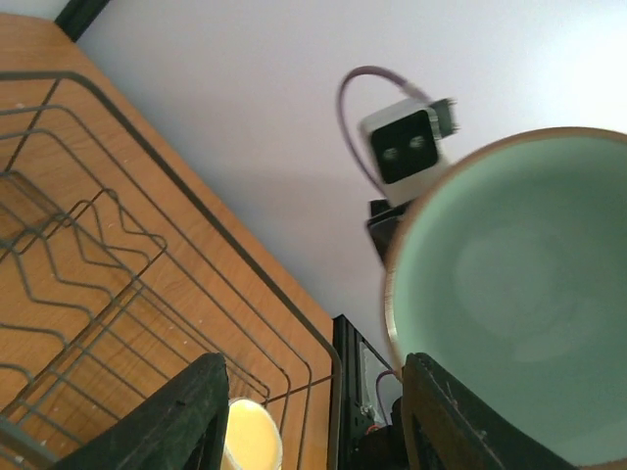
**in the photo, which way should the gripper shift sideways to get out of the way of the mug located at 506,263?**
Left.

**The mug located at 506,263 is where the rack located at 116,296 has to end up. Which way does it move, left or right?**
Right.

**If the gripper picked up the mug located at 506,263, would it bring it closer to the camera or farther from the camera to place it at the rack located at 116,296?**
Farther.

